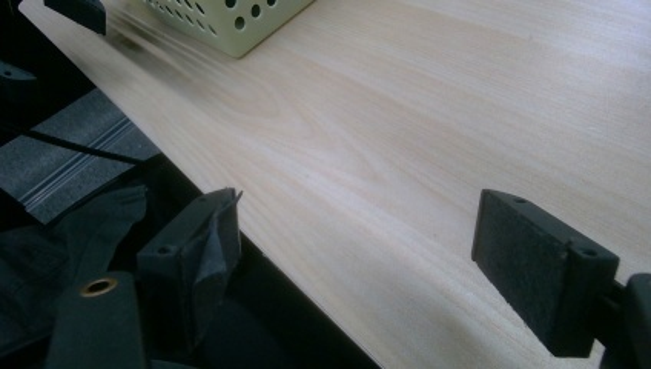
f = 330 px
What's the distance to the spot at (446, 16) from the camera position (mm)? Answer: 219 millimeters.
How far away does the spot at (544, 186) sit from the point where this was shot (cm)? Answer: 14.6 centimeters.
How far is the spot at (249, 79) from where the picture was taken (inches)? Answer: 9.0 inches.
